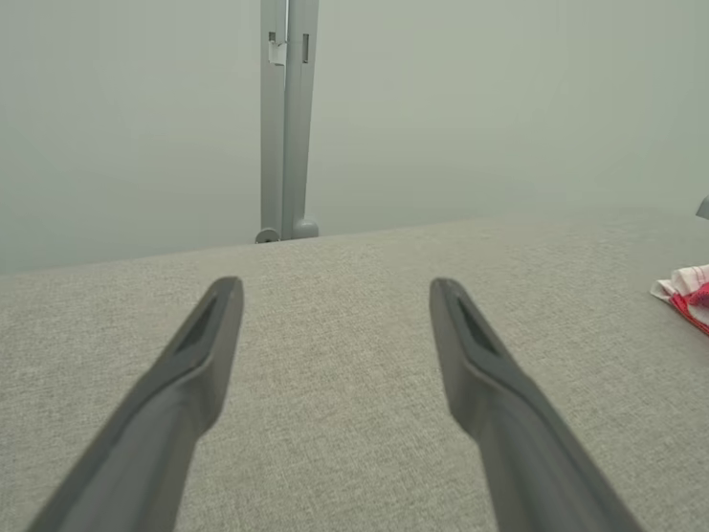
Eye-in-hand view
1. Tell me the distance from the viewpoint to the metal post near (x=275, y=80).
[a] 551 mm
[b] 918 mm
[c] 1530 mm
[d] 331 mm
a
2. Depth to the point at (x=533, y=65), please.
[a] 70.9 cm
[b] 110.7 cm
a
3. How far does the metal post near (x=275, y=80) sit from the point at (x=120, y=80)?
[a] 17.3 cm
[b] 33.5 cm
a
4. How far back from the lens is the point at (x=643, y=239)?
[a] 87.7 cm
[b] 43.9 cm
b
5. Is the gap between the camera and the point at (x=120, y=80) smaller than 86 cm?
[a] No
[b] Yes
b
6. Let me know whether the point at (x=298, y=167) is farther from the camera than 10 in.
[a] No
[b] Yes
b
